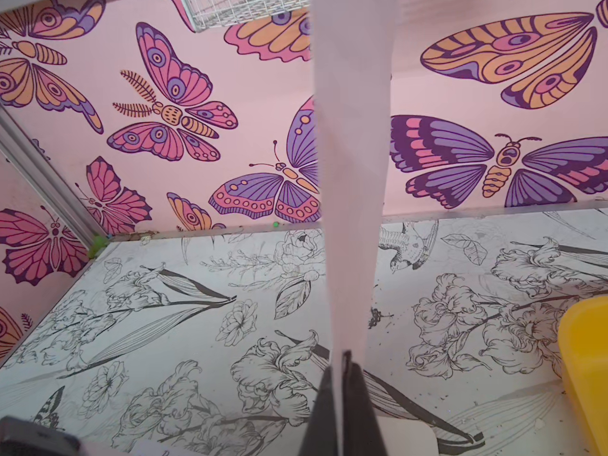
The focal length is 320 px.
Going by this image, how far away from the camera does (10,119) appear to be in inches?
23.63

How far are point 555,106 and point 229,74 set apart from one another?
1.456ft

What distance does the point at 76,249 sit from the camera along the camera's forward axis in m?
0.729

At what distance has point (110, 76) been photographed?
510mm

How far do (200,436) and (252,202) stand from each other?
34.0 centimetres

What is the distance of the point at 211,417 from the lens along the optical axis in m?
0.385

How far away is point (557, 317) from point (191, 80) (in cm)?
55.1

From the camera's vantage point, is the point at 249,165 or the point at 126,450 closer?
the point at 126,450

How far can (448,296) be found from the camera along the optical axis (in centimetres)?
39.2

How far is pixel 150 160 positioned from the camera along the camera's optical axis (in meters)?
0.597

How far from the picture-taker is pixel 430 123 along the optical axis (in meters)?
0.432

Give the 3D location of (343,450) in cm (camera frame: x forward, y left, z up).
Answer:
(7.0, -0.9, -4.2)

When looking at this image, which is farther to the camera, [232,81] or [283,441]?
[232,81]

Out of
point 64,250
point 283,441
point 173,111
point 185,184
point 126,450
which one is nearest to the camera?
point 283,441

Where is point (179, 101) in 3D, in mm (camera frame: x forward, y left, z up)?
(508, 188, 182)

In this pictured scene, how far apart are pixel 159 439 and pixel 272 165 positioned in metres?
0.361

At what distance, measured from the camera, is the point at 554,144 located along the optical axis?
40.6 centimetres

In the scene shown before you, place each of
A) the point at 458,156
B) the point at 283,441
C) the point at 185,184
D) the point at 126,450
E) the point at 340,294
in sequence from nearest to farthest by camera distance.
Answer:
the point at 340,294, the point at 283,441, the point at 126,450, the point at 458,156, the point at 185,184

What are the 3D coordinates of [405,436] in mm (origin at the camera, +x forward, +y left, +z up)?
(311, -97, -182)

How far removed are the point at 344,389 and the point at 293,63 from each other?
1.390 ft

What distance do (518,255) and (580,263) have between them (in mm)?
68

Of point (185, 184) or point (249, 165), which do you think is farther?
point (185, 184)

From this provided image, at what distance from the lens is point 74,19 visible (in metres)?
0.464
